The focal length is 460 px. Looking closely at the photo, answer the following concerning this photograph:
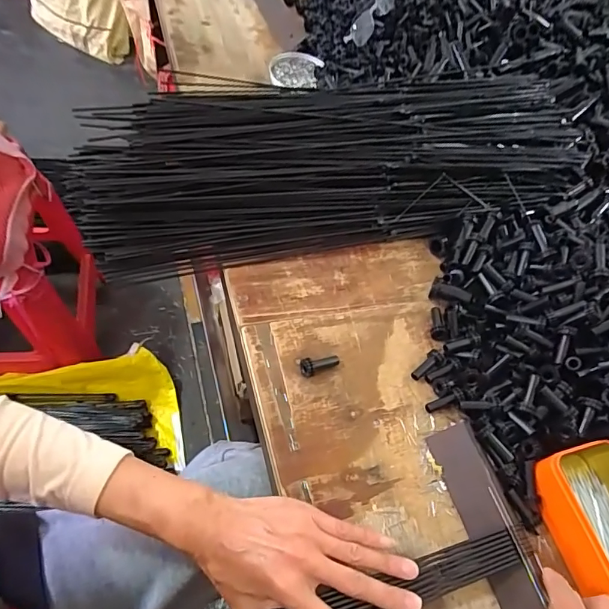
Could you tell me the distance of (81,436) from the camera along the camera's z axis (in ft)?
1.229

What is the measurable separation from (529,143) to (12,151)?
869mm

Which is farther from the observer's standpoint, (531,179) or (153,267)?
(531,179)

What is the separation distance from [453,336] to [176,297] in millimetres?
1030

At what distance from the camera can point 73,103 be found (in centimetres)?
167.6

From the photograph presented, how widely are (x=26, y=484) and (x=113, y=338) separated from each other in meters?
0.938

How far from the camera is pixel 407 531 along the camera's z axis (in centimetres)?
37.5

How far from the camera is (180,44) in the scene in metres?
0.701

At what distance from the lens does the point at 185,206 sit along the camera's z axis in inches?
19.57

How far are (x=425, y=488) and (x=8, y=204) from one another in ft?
2.654

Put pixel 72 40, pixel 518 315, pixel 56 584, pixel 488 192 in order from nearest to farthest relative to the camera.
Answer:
pixel 56 584, pixel 518 315, pixel 488 192, pixel 72 40

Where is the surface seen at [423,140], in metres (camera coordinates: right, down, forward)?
(0.139, -0.184, 0.562)

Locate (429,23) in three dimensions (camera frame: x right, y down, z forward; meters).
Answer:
(0.195, -0.425, 0.774)

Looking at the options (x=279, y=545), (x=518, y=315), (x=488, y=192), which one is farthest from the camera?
(x=488, y=192)

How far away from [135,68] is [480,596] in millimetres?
1868

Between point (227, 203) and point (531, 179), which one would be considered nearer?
point (227, 203)

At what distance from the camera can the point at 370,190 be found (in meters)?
0.536

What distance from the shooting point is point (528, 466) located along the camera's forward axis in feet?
1.336

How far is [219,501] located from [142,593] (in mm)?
133

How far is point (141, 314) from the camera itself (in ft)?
4.162

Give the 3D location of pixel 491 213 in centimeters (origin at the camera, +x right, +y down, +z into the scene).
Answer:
(21.8, -10.2, 55.1)

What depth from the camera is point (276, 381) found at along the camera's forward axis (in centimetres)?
43.7
